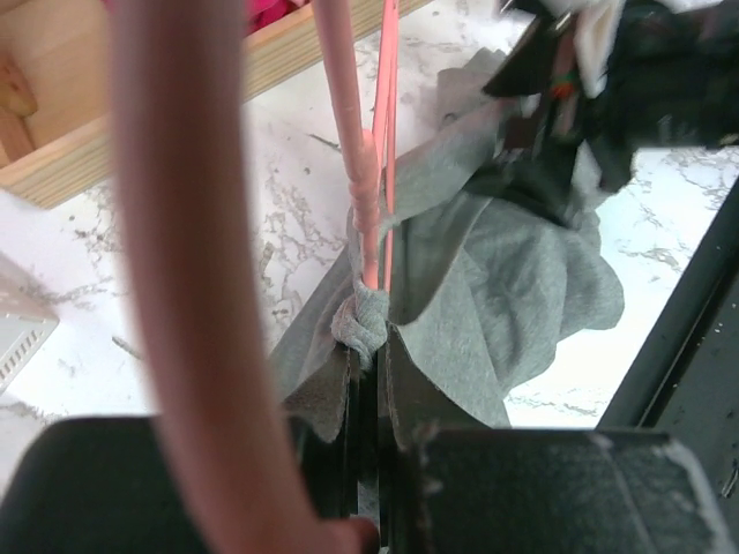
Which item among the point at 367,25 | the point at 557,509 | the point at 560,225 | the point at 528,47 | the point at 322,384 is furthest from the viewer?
the point at 367,25

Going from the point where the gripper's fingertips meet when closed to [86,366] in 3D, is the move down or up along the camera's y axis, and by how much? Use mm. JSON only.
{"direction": "down", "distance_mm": 55}

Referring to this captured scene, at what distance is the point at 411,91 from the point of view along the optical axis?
41.7 centimetres

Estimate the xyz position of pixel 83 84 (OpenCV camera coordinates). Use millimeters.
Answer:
(-280, -186, 430)

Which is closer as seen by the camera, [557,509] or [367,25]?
[557,509]

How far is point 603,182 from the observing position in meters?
0.23

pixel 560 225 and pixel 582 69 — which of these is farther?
pixel 560 225

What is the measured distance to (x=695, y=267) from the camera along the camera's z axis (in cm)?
37.3

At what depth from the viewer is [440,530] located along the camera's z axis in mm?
30

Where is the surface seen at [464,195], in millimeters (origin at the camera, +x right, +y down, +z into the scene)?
(53, -50, 273)

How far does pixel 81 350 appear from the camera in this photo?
0.38 m

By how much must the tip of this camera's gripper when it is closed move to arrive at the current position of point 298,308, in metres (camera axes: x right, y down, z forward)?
(-0.063, 0.006, 0.229)

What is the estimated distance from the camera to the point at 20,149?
388 mm

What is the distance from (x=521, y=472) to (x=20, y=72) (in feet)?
1.88

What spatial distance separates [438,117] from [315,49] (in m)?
0.13

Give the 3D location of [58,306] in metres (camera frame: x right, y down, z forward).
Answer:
(-0.276, 0.024, 0.389)

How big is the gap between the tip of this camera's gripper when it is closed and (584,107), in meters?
0.15

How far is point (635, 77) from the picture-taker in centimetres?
19.2

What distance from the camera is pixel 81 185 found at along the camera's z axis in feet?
1.32

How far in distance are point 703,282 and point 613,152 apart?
22.9 cm

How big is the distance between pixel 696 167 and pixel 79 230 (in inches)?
21.60

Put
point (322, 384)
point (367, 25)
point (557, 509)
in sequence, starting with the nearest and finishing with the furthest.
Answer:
point (557, 509) < point (322, 384) < point (367, 25)

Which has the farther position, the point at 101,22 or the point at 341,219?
the point at 101,22

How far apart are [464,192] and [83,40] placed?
0.42m

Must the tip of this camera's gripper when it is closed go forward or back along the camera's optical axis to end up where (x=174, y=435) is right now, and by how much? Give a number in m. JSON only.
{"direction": "back", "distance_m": 0.114}

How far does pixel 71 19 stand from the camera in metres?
0.45

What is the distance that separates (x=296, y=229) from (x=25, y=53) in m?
0.33
